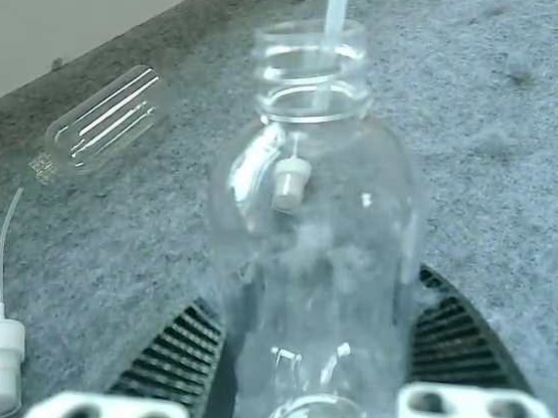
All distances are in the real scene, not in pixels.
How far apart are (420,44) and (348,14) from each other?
3.83 inches

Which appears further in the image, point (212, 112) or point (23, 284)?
point (212, 112)

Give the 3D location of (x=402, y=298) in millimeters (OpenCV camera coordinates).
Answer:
(28, 21, 104)

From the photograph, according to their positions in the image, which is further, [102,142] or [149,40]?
[149,40]

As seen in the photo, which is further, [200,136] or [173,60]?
[173,60]

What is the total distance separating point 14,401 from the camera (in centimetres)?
20.6

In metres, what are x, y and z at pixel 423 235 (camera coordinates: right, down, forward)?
(0.076, 0.014, 0.238)

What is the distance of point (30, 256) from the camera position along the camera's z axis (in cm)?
28.1

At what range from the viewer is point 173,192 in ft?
0.984

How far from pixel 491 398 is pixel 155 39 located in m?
0.484

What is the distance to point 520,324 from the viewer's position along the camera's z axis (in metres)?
0.196

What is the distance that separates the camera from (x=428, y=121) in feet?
0.999

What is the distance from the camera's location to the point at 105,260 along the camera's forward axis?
26.7 centimetres

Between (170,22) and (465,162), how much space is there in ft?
1.227

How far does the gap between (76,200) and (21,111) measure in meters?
0.165

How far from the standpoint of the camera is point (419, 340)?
94 millimetres

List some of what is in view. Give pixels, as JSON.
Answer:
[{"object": "upright clear bottle", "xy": [314, 262]}]

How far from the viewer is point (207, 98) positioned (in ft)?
1.236
